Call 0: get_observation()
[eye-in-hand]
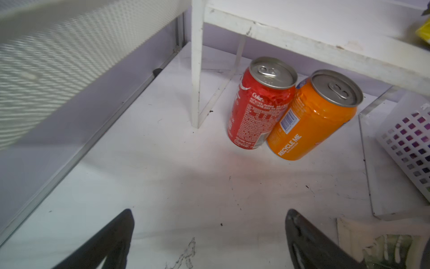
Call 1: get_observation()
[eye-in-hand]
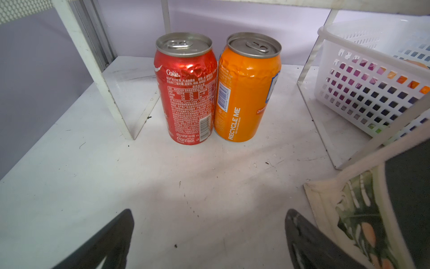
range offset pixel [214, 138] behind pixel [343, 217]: 8 cm.
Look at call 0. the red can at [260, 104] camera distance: 17 cm.
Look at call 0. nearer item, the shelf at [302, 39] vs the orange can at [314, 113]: The shelf.
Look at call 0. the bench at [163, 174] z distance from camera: 21 cm.
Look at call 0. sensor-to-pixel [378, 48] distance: 11 cm.
